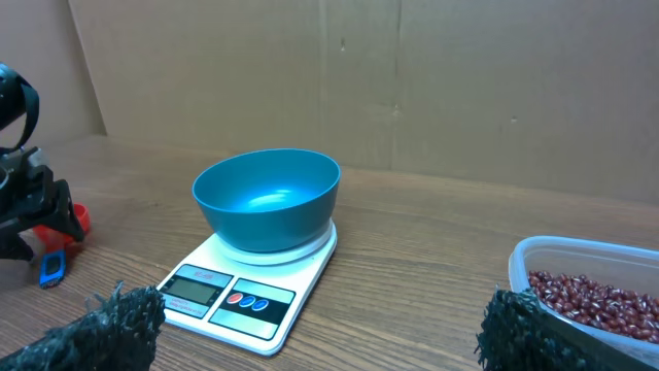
The distance between the lens and the spot at pixel <464, 349> is 287 millimetres.
The distance between the lens and the spot at pixel <119, 42> is 779 millimetres.
The distance between the lens and the spot at pixel <140, 294> is 85 millimetres.
The distance between the lens and the spot at pixel <263, 81> is 678 millimetres.
The distance between the lens and the spot at pixel <394, 194> is 554 millimetres.
The distance between the lens and the spot at pixel <553, 44> is 477 millimetres.
